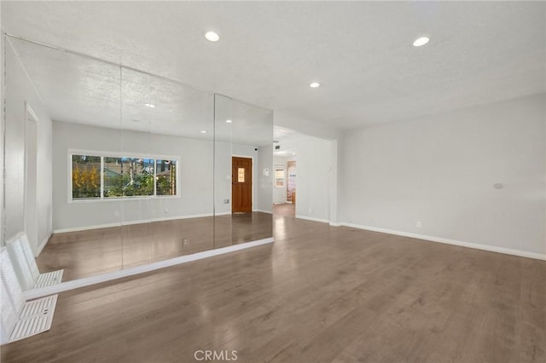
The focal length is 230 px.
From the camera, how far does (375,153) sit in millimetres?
6012

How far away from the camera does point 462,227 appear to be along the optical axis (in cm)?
465

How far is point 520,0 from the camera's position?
186 cm

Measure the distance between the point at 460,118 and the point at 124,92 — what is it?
19.8 ft

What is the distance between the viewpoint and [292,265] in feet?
11.6

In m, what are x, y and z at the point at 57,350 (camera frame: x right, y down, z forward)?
(-1.65, 1.29, 1.76)

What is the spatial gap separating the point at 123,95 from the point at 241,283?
3.06 m

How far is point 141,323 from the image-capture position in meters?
2.11

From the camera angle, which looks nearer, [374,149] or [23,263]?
[23,263]

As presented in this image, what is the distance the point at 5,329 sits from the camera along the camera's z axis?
6.17 ft

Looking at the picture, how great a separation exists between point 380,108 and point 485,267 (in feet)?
10.4

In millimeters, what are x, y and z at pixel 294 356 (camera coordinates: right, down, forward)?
(161, 1297, 1707)

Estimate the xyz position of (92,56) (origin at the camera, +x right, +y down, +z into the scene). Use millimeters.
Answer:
(-2173, -1505, 2779)

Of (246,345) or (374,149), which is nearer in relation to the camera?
(246,345)

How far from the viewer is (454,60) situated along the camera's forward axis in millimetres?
2771

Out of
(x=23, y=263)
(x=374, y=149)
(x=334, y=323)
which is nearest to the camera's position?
(x=334, y=323)

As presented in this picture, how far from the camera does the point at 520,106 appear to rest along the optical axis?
4059mm

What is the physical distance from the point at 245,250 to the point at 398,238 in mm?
3512

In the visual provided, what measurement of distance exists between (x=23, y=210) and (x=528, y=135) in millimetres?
7572

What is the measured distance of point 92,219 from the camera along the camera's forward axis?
10.7 feet

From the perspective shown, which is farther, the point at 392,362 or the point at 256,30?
the point at 256,30

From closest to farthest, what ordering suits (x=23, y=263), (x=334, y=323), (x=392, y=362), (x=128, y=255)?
(x=392, y=362) < (x=334, y=323) < (x=23, y=263) < (x=128, y=255)

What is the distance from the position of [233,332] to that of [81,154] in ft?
9.83
